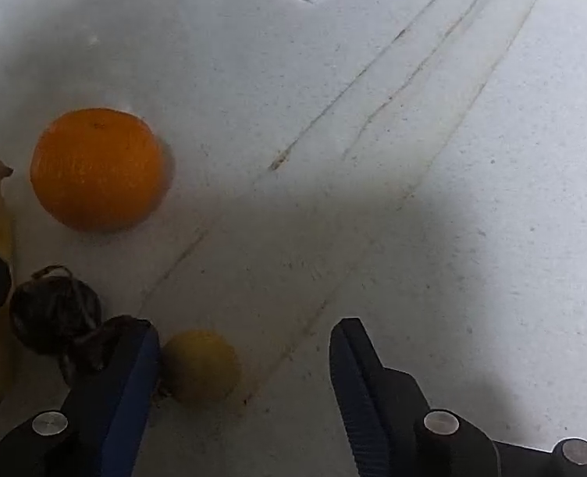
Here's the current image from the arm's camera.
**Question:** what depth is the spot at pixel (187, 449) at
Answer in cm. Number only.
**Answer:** 12.6

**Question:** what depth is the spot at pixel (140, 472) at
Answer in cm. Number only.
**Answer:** 12.3

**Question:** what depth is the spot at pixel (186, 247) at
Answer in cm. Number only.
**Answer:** 16.3

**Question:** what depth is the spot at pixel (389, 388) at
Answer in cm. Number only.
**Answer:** 9.2

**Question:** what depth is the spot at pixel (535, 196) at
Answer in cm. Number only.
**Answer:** 15.7

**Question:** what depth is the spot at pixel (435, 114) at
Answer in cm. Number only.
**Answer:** 18.3

